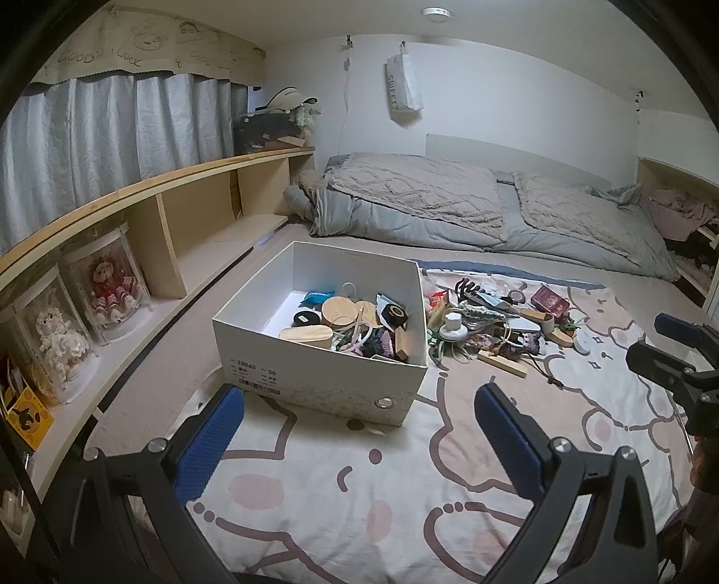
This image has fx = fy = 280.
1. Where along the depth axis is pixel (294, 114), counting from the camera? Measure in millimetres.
That's 978 mm.
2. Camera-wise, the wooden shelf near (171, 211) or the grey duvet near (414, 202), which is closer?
Looks like the wooden shelf.
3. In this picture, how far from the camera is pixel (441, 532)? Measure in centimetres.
21 cm from the camera.
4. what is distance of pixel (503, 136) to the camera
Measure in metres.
Pixel (503, 136) sits about 1.04 m away.
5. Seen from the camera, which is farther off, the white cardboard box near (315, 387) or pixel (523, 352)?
pixel (523, 352)
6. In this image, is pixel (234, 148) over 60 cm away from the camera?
yes
